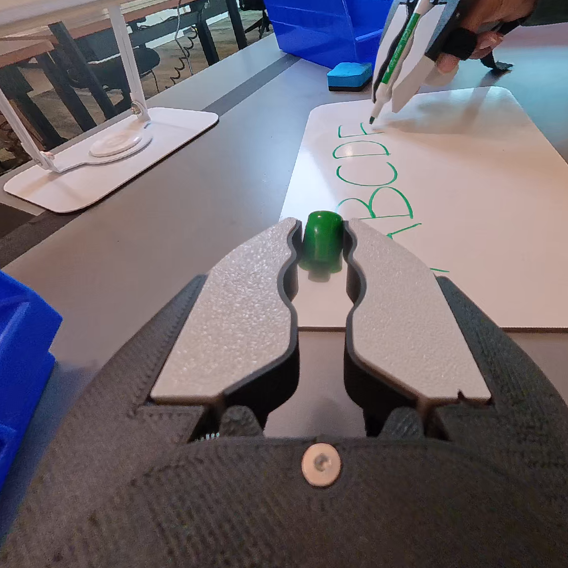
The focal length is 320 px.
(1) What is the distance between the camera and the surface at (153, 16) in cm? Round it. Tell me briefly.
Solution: 198 cm, roughly.
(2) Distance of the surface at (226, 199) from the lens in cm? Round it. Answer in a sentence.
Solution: I'd say 30 cm.
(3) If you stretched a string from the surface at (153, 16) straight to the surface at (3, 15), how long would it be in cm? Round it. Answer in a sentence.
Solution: It comes to 238 cm.
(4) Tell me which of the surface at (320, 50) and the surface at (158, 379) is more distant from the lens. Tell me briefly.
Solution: the surface at (320, 50)
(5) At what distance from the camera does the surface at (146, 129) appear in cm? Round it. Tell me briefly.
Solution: Looks like 44 cm.
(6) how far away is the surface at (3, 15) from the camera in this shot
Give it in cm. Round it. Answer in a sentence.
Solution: The depth is 26 cm.
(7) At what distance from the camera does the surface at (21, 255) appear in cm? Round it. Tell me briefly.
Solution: 31 cm, roughly.
